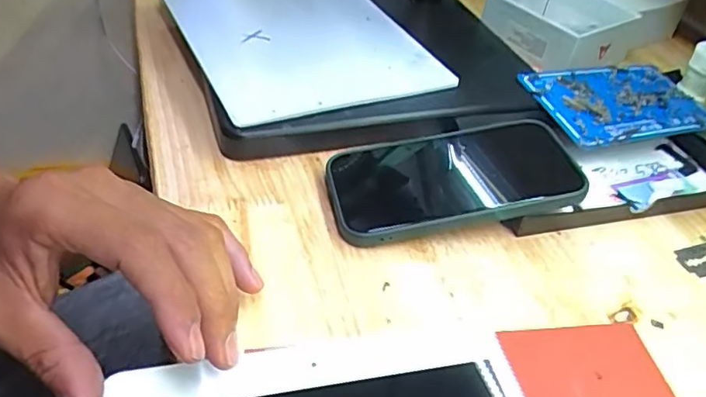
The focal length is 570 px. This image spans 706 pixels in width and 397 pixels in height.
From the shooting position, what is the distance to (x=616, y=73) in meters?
0.440

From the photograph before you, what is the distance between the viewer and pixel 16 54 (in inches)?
28.18

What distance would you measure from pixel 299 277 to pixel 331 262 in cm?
2.2

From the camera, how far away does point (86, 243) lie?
0.679ft

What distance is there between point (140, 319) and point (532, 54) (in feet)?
1.212

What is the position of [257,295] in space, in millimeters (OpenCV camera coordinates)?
(-47, 48, 283)

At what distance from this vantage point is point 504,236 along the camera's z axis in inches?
13.03

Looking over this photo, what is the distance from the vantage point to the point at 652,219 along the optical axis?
354 mm

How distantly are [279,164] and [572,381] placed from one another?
210mm

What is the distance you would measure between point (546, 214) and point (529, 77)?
0.431 ft

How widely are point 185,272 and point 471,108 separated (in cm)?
24.4

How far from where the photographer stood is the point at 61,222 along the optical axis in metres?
0.207

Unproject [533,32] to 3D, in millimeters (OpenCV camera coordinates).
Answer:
(148, -136, 457)

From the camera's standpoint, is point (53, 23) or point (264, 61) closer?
point (264, 61)

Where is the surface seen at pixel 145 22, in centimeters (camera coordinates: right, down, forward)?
(-17.3, -14.7, 47.2)

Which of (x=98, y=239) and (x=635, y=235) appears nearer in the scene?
(x=98, y=239)

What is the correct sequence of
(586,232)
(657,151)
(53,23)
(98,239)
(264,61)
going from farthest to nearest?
(53,23), (264,61), (657,151), (586,232), (98,239)

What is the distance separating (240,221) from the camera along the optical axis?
0.325 meters

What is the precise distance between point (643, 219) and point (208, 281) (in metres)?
0.272

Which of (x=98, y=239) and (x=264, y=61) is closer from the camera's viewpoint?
(x=98, y=239)

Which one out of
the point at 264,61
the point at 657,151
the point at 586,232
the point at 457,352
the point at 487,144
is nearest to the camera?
the point at 457,352

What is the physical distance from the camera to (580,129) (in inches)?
15.25

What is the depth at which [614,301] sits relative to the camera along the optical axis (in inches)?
11.93
